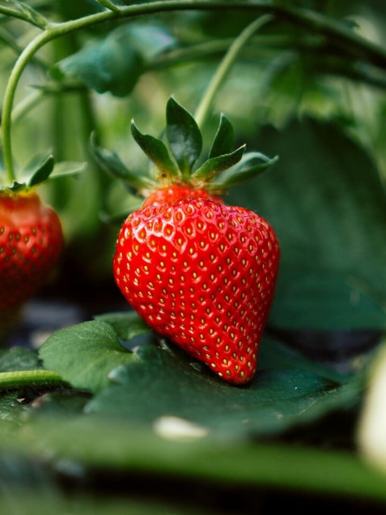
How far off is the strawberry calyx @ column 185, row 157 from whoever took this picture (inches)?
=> About 6.7 inches from the camera.
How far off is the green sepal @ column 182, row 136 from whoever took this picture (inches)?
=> About 6.7 inches from the camera.
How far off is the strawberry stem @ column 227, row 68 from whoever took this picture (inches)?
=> About 7.6 inches from the camera.
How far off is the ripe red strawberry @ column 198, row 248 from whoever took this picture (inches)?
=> About 6.2 inches from the camera.
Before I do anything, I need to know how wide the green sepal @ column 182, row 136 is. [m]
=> About 0.007 meters, judging by the image.
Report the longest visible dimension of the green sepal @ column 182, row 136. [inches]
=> I'd say 0.7 inches.
